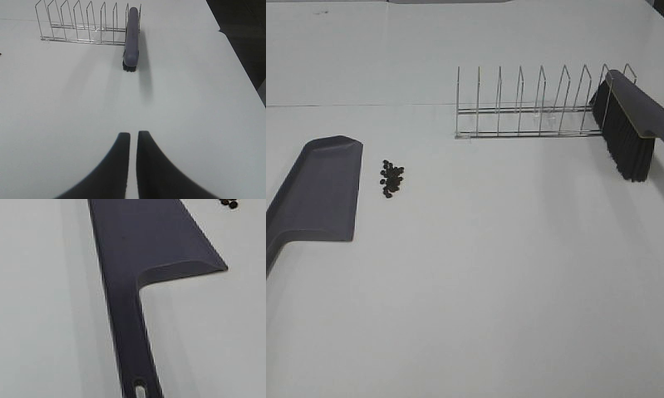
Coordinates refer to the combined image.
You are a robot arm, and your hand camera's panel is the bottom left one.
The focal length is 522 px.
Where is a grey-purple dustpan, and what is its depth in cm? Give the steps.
Position in the image: (143, 244)
Edge pixels: (104, 289), (227, 267)
Size in pixels = sqrt((227 - 104)^2 + (289 - 267)^2) = 125 px
True size ≈ 11.9 cm
Depth = focal length * true size / size in pixels = 522 * 11.9 / 125 = 49.7 cm
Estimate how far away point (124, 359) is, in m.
0.429
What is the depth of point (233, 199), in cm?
56.1
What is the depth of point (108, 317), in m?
0.470
